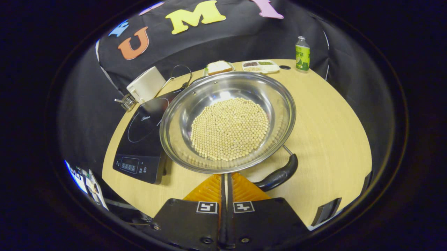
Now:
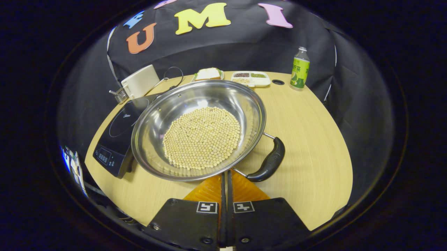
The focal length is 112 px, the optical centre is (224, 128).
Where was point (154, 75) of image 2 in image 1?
[159, 76]
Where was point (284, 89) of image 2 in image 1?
[292, 73]
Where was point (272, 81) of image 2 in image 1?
[279, 66]
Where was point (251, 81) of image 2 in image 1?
[261, 68]
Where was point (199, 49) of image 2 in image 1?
[200, 45]
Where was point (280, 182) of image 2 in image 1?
[318, 148]
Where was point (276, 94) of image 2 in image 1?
[288, 78]
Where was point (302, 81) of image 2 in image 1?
[307, 64]
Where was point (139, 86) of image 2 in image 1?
[148, 88]
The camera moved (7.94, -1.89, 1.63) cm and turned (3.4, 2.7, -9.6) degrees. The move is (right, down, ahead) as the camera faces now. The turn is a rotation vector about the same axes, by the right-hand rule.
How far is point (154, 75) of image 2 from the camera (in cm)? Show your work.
Same point in image 1: (159, 76)
Lens distortion: too large to triangulate
Depth by eye ≈ 52.6 cm
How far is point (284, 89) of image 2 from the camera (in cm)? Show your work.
Same point in image 1: (292, 73)
Lens distortion: too large to triangulate
Depth by eye ≈ 37.2 cm
